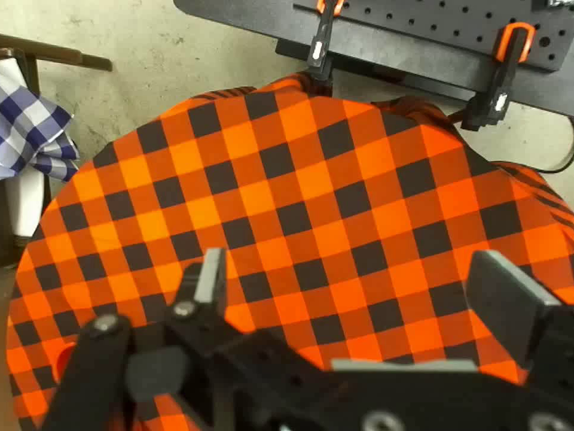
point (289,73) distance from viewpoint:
132 cm
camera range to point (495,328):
14 cm
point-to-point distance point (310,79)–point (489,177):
29 cm
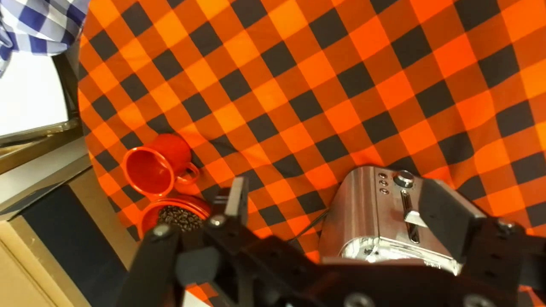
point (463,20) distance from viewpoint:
40 cm
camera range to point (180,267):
11 cm
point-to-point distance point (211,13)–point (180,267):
45 cm
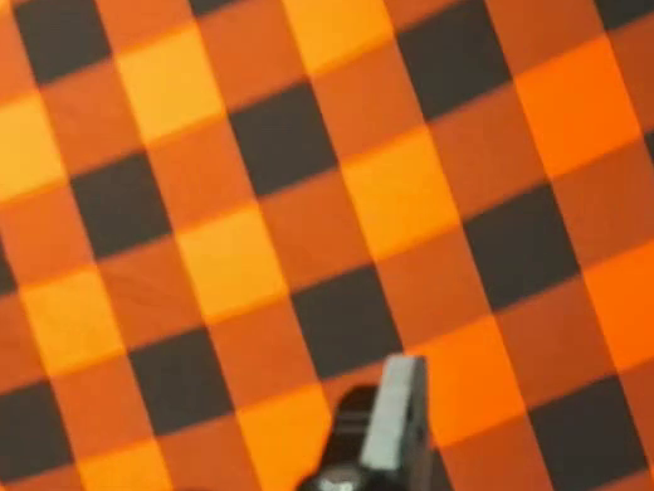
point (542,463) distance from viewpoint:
37 cm
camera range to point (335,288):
41 cm
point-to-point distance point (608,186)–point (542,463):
12 cm
